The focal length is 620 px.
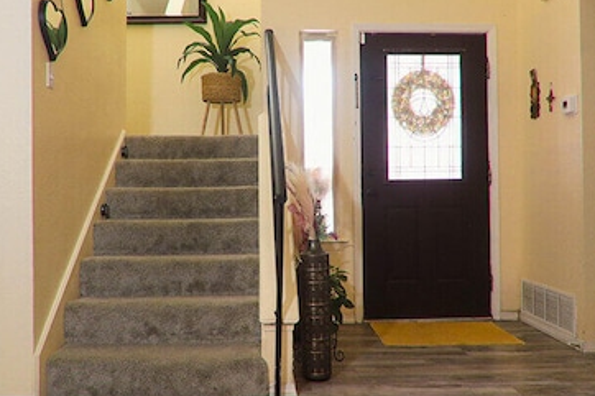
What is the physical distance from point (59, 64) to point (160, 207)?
1.04 meters

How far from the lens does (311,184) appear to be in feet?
12.0

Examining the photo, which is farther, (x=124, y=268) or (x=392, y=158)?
(x=392, y=158)

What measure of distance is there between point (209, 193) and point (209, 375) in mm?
1247

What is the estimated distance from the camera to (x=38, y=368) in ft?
8.67

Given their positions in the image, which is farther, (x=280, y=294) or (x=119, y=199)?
(x=119, y=199)

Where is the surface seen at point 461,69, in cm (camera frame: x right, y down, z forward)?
(120, -94, 455)

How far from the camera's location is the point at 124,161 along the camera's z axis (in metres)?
3.91

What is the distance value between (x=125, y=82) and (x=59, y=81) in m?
1.53

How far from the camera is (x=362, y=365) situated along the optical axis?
336cm

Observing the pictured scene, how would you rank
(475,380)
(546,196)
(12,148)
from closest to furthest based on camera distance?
(12,148) → (475,380) → (546,196)

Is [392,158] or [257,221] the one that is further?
[392,158]

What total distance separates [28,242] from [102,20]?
1623mm

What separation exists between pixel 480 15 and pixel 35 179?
3.36 meters

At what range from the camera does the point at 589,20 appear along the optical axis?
367cm

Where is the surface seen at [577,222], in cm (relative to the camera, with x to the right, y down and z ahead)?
(167, 14, 374)

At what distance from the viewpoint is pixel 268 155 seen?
3.21 meters

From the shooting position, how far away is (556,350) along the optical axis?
12.1 feet

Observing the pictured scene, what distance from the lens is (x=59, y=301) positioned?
2.89 metres

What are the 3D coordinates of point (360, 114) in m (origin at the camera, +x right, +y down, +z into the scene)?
(0.46, -0.61, 4.50)

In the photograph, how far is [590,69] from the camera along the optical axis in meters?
3.67

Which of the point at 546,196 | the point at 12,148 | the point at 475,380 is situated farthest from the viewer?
the point at 546,196

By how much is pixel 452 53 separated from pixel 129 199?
8.40 feet
